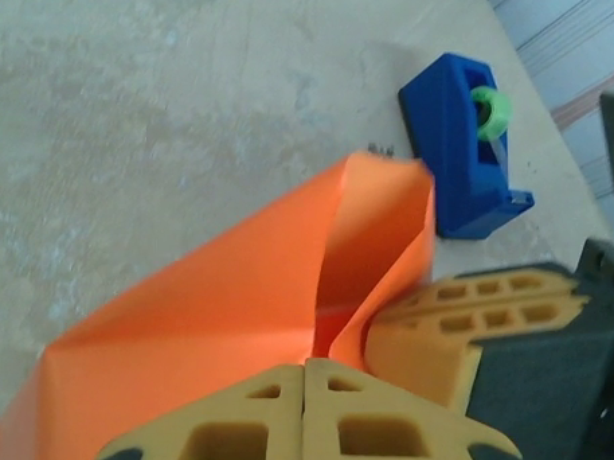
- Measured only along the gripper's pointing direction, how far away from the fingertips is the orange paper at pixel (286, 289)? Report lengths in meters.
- 0.042 m.
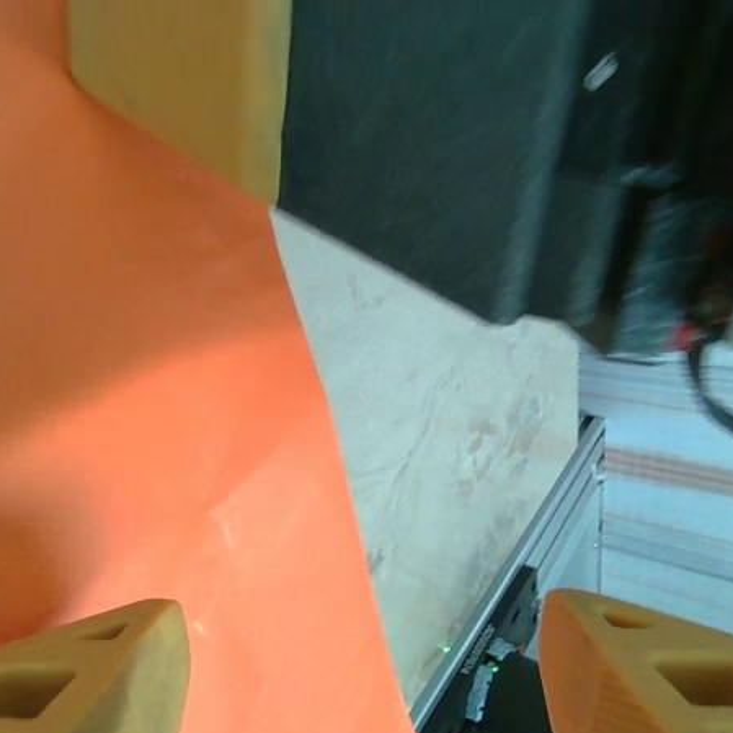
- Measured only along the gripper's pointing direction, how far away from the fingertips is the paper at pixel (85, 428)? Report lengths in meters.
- 0.020 m.
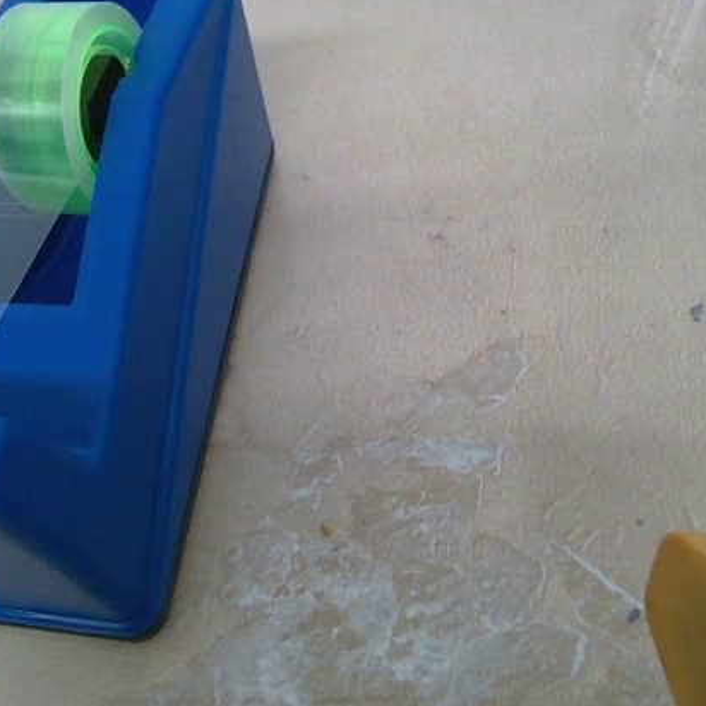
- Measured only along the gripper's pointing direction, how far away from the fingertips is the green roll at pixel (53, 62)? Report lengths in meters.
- 0.067 m.
